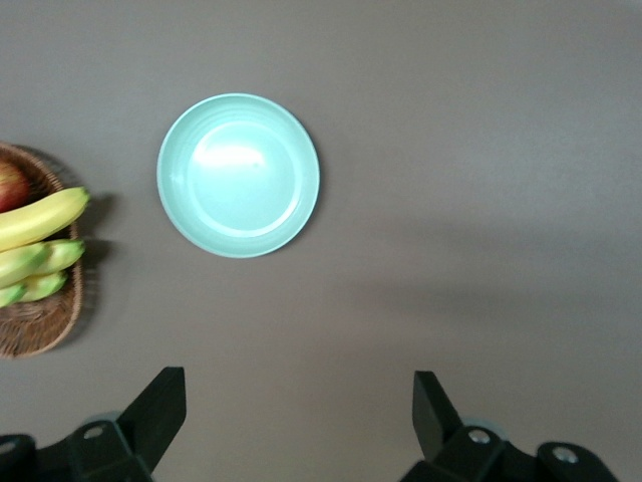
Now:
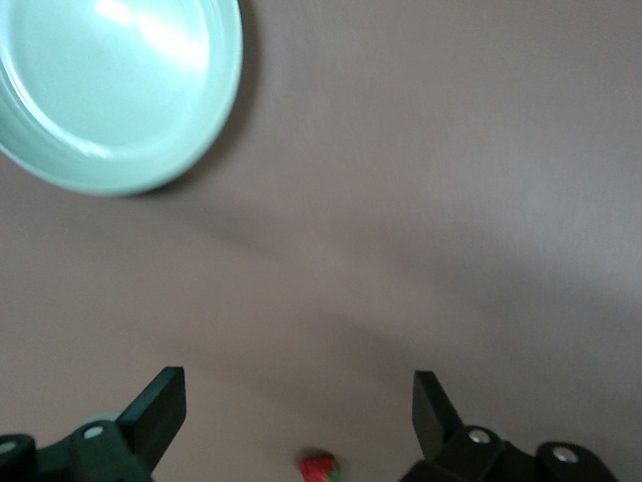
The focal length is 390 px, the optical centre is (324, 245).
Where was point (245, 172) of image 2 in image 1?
[332, 219]
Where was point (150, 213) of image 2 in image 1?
[287, 259]
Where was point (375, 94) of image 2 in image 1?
[389, 157]
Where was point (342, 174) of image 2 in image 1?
[385, 203]
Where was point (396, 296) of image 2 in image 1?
[436, 260]
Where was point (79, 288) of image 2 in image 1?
[256, 316]
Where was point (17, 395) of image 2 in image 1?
[233, 395]
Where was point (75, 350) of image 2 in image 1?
[261, 356]
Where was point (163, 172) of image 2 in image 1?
[294, 233]
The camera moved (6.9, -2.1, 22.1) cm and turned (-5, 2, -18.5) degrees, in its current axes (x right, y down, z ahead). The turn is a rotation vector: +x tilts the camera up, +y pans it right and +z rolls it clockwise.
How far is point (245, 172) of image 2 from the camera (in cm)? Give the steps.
Same point in image 1: (332, 219)
Lens distortion: small
Corrected for the turn = (332, 219) rotated by (5, -2, 18.5) degrees = (332, 187)
Shift in x = 332 - 245 = 87 px
Pixels from centre = 332 - 324 = 8 px
Depth = (focal length * move right - pixels from centre * move ahead) / shift = (390 * 6.9 - 8 * 22.1) / 87 = (2691 - 176.8) / 87 = 2514.2 / 87 = 28.9 cm
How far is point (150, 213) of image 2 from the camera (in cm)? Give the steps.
Same point in image 1: (287, 259)
Lens distortion: small
Corrected for the turn = (287, 259) rotated by (5, -2, 18.5) degrees = (276, 211)
Shift in x = 276 - 150 = 126 px
Pixels from centre = 276 - 324 = -48 px
Depth = (focal length * move right - pixels from centre * move ahead) / shift = (390 * 6.9 - (-48) * 22.1) / 126 = (2691 - (-1060.8)) / 126 = 3751.8 / 126 = 29.8 cm
